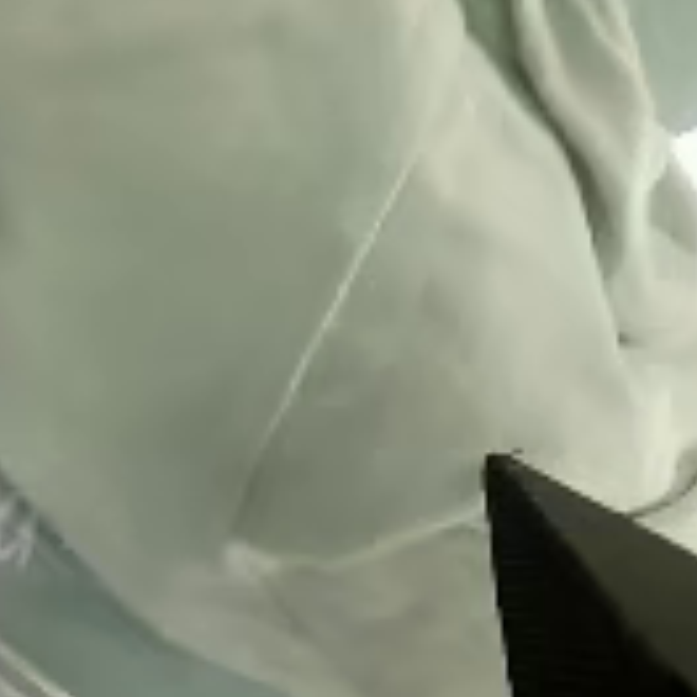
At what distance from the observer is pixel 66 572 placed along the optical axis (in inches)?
11.04

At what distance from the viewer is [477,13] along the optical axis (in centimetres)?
32.9

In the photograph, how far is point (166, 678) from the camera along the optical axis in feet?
1.045

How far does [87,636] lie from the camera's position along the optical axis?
0.958 feet

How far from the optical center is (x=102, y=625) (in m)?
0.295

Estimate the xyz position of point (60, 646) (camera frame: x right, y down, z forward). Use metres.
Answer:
(-0.065, 0.068, 0.286)

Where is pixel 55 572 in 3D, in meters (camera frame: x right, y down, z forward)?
(-0.065, 0.050, 0.278)

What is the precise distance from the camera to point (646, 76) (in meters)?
0.418

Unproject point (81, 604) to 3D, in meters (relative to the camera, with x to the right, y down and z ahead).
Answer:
(-0.061, 0.058, 0.288)

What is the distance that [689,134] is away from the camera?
45.5 cm

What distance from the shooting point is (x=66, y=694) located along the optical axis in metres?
0.292

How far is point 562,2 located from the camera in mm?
342
